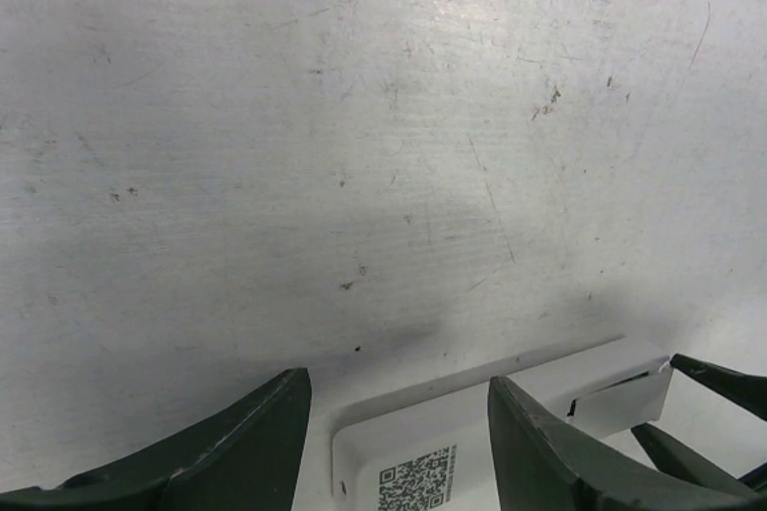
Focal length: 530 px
* **sideways offset of the QR label at (x=414, y=486) from fingertips:** right 0.005 m
